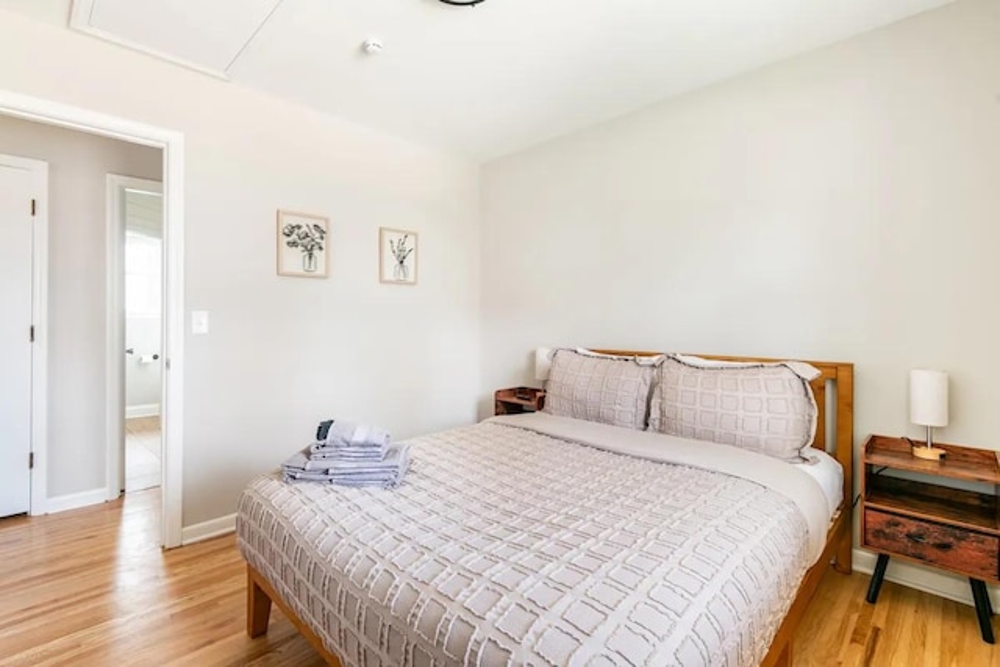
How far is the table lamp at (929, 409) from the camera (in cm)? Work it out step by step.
Endpoints: (929, 369), (929, 460)
Actual size ≈ 36.6 cm
Size in the image = 460 − 369 = 91 px
Focal length ≈ 470 px
Depth = focal length × actual size ÷ size in the image = 470 × 36.6 ÷ 91 = 189.0 cm
